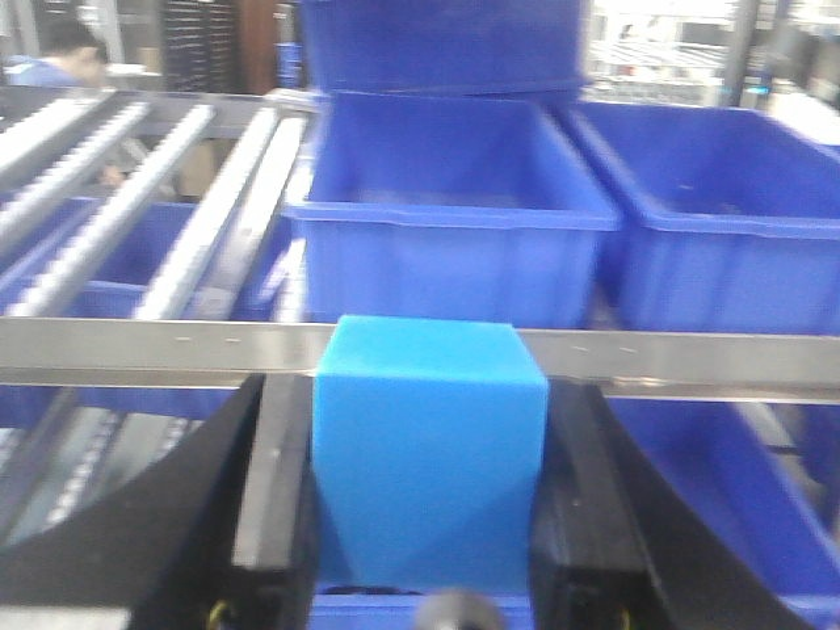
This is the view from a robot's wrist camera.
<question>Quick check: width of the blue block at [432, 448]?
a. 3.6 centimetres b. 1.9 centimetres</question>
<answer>a.</answer>
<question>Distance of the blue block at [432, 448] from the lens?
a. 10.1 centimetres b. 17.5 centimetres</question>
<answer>a.</answer>
